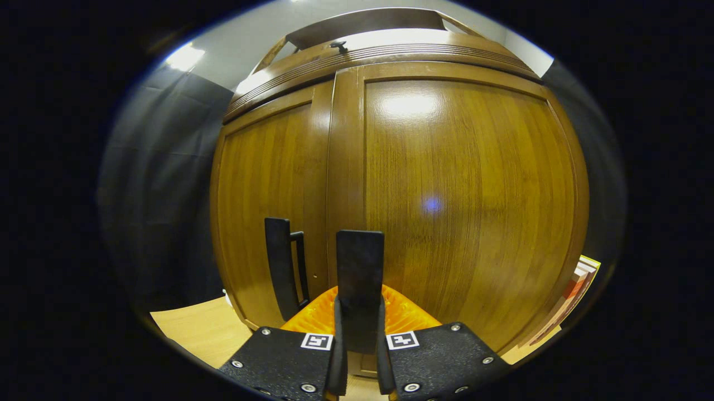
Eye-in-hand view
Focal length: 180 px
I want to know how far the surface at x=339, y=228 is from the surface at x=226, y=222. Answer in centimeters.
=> around 23cm
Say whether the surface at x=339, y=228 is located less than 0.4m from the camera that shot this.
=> yes
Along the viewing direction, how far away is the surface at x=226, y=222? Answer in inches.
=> around 10in
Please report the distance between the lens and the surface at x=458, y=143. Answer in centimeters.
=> around 13cm
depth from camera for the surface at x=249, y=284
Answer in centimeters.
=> around 24cm
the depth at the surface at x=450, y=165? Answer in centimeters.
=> around 13cm
